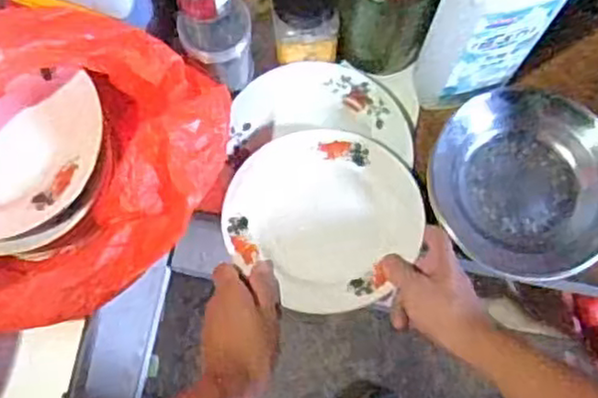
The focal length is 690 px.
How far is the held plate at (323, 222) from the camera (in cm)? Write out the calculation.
Endpoints: (221, 222), (425, 222)
Physical size ≈ 20.6 cm
Size in the image = 425 - 221 = 204 px
Distance = focal length * physical size / size in the image = 690 * 20.6 / 204 = 69.7 cm
